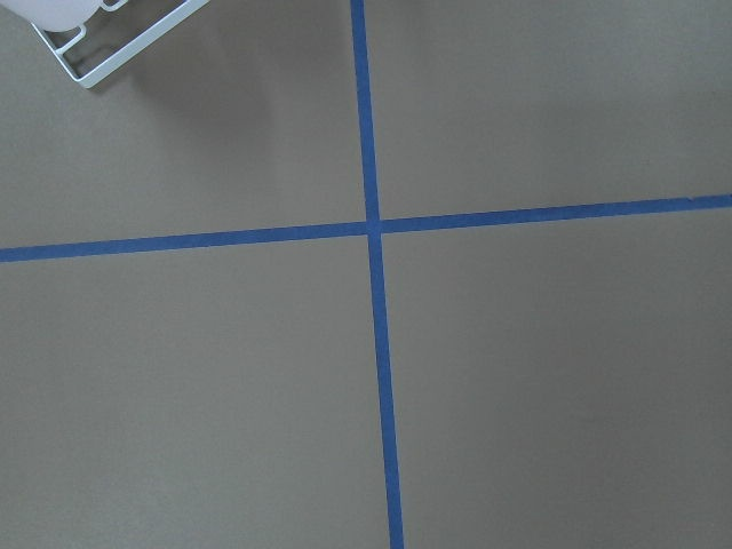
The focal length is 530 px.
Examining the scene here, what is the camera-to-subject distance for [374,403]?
387mm

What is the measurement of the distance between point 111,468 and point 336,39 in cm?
35.5

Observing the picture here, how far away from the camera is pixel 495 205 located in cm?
38.8

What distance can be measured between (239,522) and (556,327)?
27.1cm

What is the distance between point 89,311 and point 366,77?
0.266m

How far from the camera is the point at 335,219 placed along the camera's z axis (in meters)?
0.388

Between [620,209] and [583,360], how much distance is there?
4.45 inches

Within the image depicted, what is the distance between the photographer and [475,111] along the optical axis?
388 millimetres

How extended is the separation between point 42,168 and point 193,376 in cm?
18.9

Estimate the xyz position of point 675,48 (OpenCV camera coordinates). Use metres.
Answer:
(0.226, -0.168, 0.388)

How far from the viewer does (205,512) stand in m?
0.388

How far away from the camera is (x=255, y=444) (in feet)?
1.272

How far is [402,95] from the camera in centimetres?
38.9

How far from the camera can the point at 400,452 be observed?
0.387 m

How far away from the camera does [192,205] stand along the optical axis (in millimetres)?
389

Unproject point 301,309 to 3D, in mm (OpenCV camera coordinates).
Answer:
(-48, 23, 388)

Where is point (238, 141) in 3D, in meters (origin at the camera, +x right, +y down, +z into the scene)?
(-0.094, -0.100, 0.389)

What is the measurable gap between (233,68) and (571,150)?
0.832 feet
